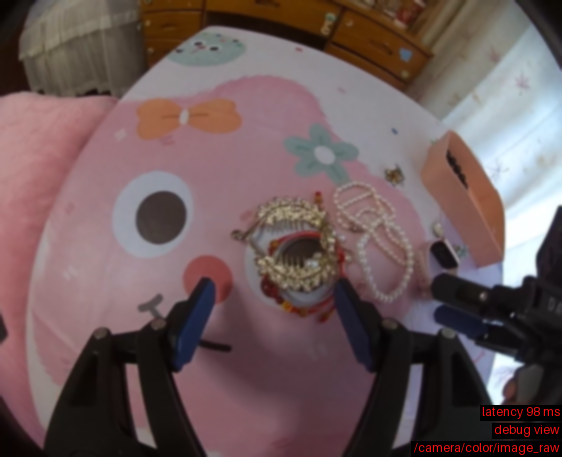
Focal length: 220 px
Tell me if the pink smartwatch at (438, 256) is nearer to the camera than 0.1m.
no

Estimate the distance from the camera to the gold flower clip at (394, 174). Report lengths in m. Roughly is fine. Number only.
0.21

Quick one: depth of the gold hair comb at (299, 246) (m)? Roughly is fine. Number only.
0.16

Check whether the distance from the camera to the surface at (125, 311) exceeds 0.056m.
yes

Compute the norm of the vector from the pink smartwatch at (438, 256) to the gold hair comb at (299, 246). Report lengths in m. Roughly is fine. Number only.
0.17

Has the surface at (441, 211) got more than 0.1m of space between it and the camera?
yes

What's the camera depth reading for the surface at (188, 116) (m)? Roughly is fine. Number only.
0.18

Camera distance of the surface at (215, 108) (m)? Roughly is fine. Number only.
0.19

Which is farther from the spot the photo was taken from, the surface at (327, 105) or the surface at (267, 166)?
surface at (327, 105)

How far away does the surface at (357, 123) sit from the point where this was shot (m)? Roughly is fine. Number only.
0.23

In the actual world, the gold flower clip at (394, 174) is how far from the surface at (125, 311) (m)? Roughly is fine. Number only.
0.28

